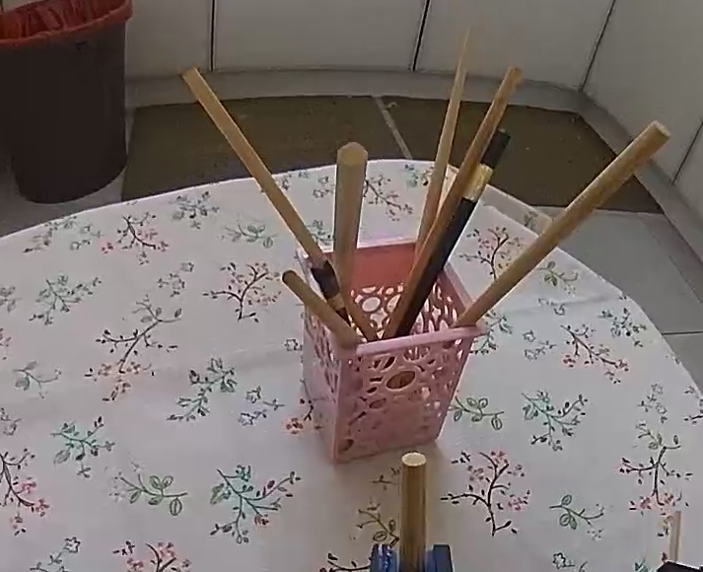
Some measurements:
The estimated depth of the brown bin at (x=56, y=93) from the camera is 31.3 in.
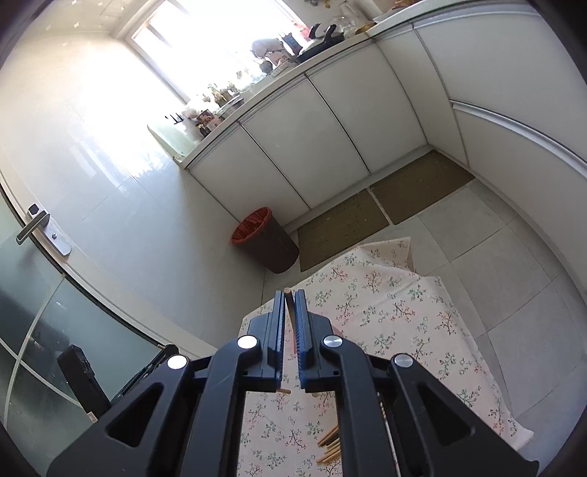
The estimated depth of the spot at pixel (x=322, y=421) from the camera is 13.7 in.
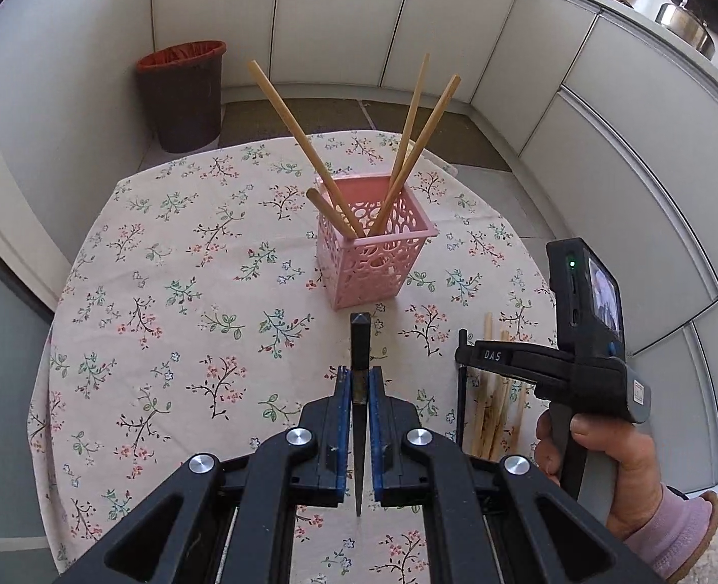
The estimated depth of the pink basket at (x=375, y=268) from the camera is 9.9 in.
